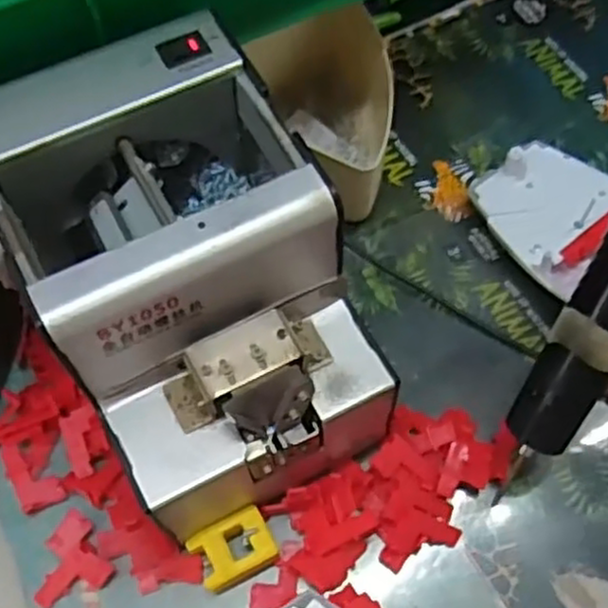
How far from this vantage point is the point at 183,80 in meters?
0.330

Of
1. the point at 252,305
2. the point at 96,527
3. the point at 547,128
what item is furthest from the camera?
the point at 547,128

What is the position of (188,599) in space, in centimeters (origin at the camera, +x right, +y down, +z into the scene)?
(-5.8, 14.9, 35.7)

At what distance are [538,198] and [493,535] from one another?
0.674ft

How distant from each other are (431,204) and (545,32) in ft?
0.558

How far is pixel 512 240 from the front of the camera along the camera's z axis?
17.22 inches

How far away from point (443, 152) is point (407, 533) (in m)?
0.252

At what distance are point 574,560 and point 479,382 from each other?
110mm

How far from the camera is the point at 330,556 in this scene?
35.6 cm

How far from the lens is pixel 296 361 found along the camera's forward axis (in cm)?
31.2

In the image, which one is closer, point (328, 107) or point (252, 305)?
point (252, 305)

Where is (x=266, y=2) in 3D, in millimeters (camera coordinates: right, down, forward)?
(-18, -149, 400)

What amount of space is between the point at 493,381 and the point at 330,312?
123mm

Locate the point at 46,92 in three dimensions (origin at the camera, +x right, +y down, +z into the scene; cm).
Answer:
(-10.7, -8.6, 33.2)

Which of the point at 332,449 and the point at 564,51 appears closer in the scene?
the point at 332,449

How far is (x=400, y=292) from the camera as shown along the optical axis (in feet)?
1.455

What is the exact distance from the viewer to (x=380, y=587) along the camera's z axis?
358 mm

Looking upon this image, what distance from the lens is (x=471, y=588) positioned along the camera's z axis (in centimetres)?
35.8

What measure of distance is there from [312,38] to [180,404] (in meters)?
0.277

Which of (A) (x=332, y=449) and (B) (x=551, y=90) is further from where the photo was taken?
(B) (x=551, y=90)

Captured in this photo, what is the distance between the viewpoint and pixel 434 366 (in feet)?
1.383

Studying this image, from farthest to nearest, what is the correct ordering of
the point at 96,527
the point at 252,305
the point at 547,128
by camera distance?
the point at 547,128 > the point at 96,527 > the point at 252,305

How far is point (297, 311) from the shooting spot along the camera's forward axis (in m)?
0.348
